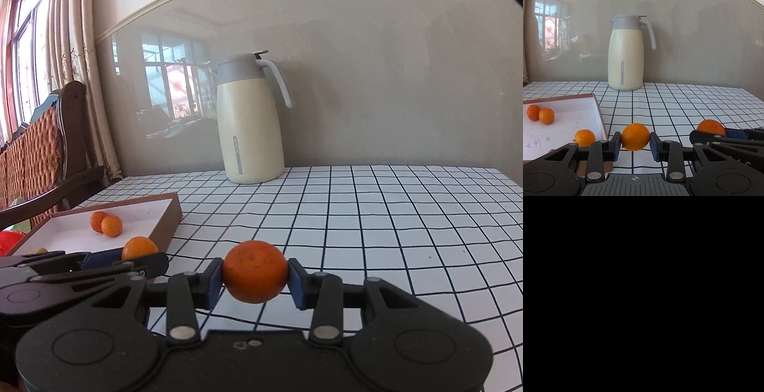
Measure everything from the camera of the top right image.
- Distance of the box near <596, 108> from the lens, in millimetres? Number only.
= 286
- What's the camera's distance to point <569, 156>, in millimetres? Number only.
= 71
- Does the camera see the counter near <673, 107> at a greater distance than the small orange near <635, 137>?
= Yes.
- Which one's nearer, point <687, 31> or point <613, 31>?
= point <613, 31>
- Quick sanity check: point <665, 104> more than 200 millimetres out from the camera?
= Yes.
- which one closer to camera, point <735, 67> or point <630, 60>?
= point <630, 60>
- How far is the small orange near <635, 137> away from the box near <596, 108>, in millimetres? Number only.
= 175
- What is the depth value of point <588, 38>, in millimetres? Number only.
= 538
